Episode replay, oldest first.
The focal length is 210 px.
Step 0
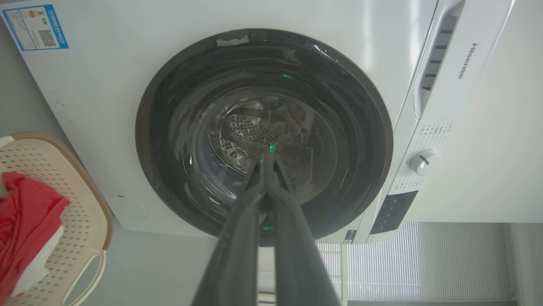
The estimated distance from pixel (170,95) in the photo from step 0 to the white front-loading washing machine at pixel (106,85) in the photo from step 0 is 14.9 centimeters.
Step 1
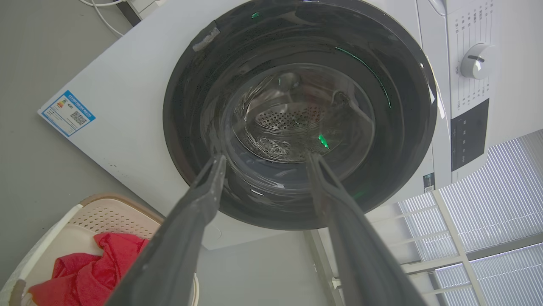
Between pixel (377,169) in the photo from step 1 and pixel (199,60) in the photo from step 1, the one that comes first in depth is pixel (199,60) in the photo from step 1.
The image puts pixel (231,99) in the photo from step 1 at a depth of 39.8 centimeters.
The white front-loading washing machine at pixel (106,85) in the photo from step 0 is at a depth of 39.9 centimeters.
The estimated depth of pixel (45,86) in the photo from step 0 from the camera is 41.3 centimeters.
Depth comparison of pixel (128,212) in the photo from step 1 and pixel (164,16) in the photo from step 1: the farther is pixel (128,212) in the photo from step 1.
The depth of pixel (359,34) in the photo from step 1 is 30.4 centimeters.
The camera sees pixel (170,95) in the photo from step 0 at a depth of 36.9 centimeters.
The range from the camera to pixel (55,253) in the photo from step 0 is 41.5 centimeters.
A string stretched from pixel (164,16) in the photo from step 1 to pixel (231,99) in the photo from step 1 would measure 16.6 centimeters.
